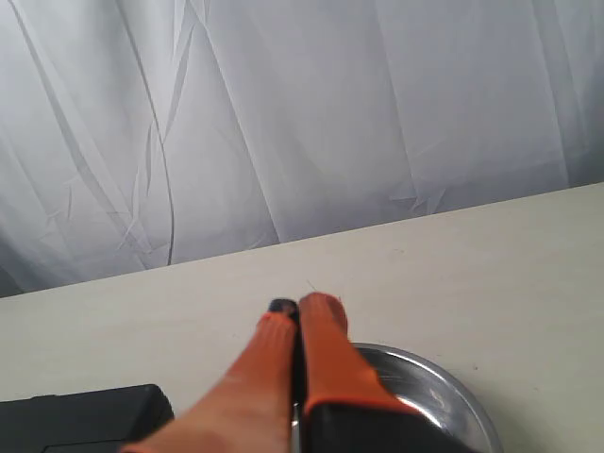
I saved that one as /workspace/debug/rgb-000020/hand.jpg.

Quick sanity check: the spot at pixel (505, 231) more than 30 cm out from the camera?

Yes.

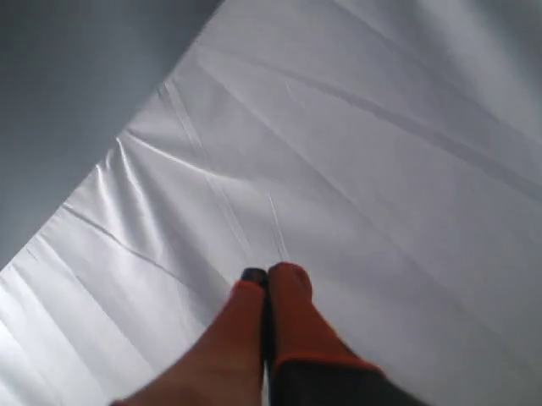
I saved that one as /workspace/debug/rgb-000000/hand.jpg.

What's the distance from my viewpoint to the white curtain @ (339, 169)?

35.6 cm.

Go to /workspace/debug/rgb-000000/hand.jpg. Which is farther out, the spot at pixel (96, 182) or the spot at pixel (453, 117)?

The spot at pixel (96, 182).

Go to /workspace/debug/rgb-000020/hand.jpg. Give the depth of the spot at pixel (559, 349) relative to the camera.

40.7 cm.

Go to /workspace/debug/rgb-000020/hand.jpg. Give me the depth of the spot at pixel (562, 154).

69.8 cm.

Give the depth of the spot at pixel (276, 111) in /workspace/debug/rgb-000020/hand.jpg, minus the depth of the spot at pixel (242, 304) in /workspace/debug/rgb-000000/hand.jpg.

63.5 cm.

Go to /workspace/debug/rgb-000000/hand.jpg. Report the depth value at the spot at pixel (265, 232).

37.5 cm.

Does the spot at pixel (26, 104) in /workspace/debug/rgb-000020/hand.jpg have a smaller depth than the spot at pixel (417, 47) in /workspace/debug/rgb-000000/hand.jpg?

No.

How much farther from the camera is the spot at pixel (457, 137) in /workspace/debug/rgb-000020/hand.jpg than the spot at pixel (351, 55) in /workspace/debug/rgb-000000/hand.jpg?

35.0 cm.

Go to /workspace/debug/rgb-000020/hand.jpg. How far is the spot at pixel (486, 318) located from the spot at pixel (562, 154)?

36.3 cm.

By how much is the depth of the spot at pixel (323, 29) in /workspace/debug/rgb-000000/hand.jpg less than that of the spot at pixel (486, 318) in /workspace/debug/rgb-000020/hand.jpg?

9.9 cm.

